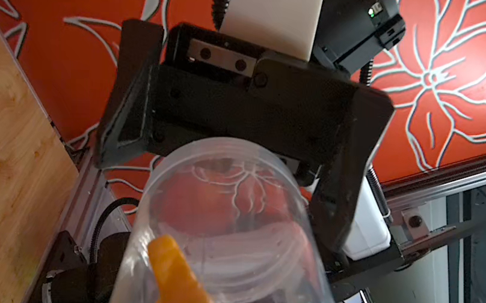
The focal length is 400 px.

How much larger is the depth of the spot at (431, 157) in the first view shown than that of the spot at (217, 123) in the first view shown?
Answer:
0.619 metres
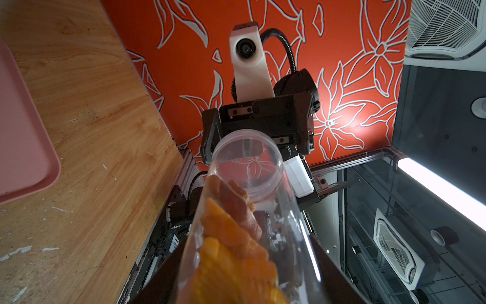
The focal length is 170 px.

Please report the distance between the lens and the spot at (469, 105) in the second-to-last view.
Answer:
0.791 metres
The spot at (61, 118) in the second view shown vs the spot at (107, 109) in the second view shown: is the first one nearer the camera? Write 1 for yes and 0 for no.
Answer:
1
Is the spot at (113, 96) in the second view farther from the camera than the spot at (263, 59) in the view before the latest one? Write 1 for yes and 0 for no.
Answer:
1
